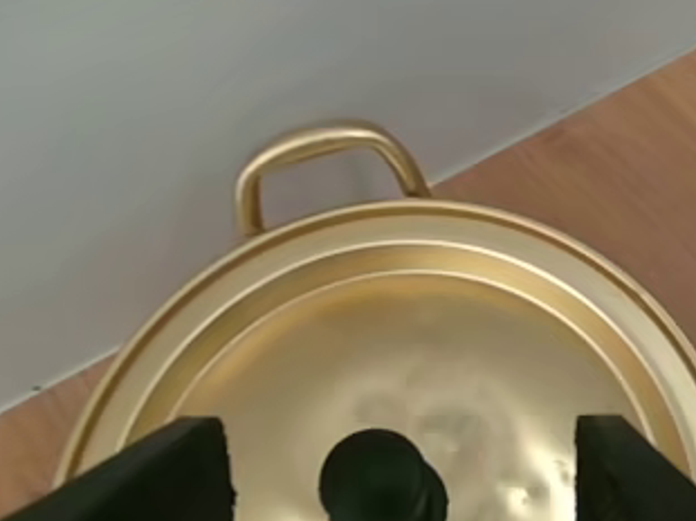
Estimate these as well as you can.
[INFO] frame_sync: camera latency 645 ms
**Question:** Depth-wise, which is further back, the point at (681, 3) or the point at (645, 324)?
**Answer:** The point at (681, 3)

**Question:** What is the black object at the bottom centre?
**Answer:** A round black knob

**Question:** Estimate the distance between the camera and the point at (526, 5). Measure in cm. Round it. Write numbers in words.
**Answer:** Twenty-eight centimetres

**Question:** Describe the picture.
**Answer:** A gold-coloured lidded pot with a looped metal handle and a black knob sits on a brown wood-look surface beside a plain grey area, with dark gripper fingers at the bottom.

**Question:** How much more remote from the camera is the point at (358, 380) than the black knob seen at (382, 497) in cm? Round it. Write numbers in words.
**Answer:** Four centimetres

**Question:** Roughly how much farther back than the lid seen at (459, 349) is the point at (640, 106) in cm? Round it. Write numbers in words.
**Answer:** Eleven centimetres

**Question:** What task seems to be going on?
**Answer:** Reaching for the pot lid's knob

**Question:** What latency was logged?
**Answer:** 645 ms

